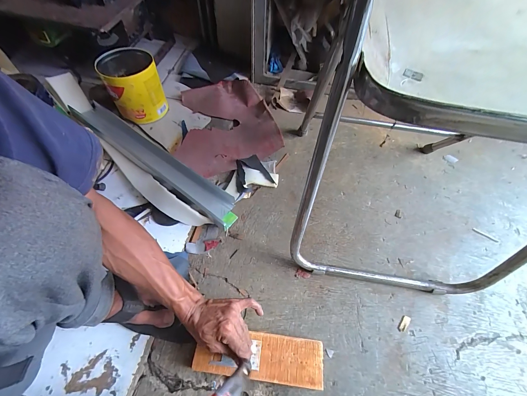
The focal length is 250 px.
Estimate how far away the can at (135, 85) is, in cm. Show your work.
Edge pixels: (115, 48), (157, 120)
Physical size ≈ 24.7 cm
Size in pixels = √((157 − 115)² + (120 − 48)²) = 83 px
Depth = focal length × physical size ÷ size in pixels = 250 × 24.7 ÷ 83 = 74.4 cm
